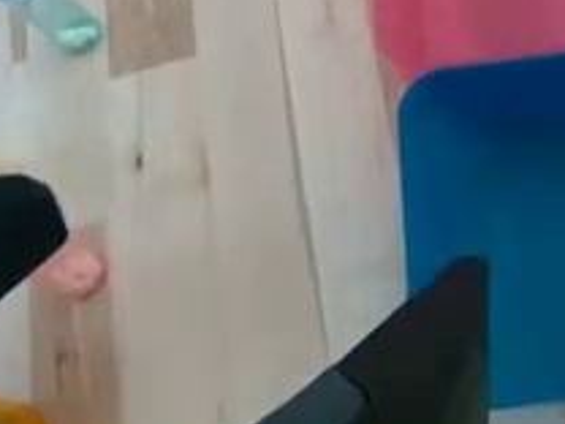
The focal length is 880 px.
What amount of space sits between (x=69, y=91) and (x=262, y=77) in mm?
102

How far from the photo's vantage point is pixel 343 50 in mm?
425

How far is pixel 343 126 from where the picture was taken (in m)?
0.411

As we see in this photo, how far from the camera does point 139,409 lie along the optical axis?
1.323ft

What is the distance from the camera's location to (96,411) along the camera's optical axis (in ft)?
1.346

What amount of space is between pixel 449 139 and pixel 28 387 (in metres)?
0.214

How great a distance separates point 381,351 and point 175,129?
14.59 inches

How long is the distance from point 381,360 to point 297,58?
364 millimetres

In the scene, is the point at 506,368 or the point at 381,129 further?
the point at 381,129

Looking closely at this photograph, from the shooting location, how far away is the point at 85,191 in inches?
17.69

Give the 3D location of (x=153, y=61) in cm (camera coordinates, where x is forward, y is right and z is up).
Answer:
(46.1, -6.2, 7.6)

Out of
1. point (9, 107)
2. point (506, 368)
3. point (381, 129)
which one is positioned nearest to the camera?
point (506, 368)

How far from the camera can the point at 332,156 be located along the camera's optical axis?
0.409 metres

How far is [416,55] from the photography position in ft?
1.296

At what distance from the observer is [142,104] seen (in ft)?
1.489

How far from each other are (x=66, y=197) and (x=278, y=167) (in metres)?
0.106

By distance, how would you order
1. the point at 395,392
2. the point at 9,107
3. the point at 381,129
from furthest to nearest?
the point at 9,107, the point at 381,129, the point at 395,392

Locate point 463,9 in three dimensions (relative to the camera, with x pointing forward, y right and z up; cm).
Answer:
(41.6, 8.7, 9.8)

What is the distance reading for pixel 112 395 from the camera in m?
0.410

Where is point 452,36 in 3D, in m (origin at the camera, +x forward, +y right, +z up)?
(0.413, 0.081, 0.084)

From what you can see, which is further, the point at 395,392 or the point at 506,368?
the point at 506,368

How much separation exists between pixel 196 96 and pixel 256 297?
0.108m
